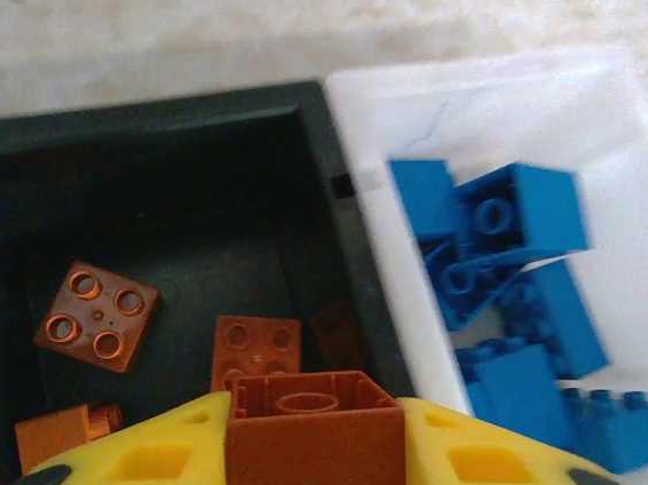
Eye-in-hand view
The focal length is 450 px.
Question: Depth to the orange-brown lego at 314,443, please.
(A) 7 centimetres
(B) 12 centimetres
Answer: A

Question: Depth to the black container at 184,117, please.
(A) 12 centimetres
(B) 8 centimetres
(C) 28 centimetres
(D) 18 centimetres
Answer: A

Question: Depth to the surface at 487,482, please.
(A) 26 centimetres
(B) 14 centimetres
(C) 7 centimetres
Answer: C

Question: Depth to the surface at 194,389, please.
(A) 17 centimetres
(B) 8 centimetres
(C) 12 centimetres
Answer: A

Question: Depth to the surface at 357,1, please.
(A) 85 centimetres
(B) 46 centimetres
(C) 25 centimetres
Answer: C

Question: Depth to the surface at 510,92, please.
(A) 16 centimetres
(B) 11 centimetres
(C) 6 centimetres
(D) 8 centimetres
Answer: A

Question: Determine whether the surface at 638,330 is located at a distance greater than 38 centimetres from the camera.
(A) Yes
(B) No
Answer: B

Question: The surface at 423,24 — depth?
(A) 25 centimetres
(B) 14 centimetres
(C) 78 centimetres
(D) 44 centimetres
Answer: A

